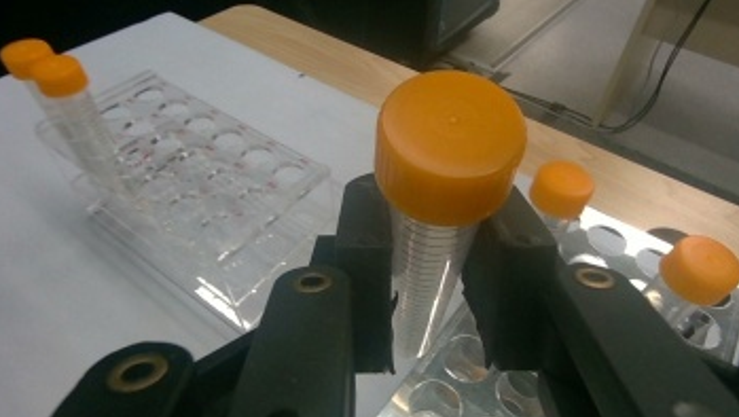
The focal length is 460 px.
**Question:** Find the distance between pixel (140, 102) and the camera.
**Answer:** It's 0.290 m away.

**Question:** Estimate how far pixel (680, 197) lies from pixel (322, 53) in the physical scene.
**Answer:** Close to 0.376 m.

**Question:** Determine the additional camera distance of pixel (350, 41) over pixel (322, 53).
**Answer:** I'd say 1.018 m.

**Question:** Who's closer to the camera, pixel (636, 62) or pixel (130, 47)?
**Answer:** Should be pixel (130, 47).

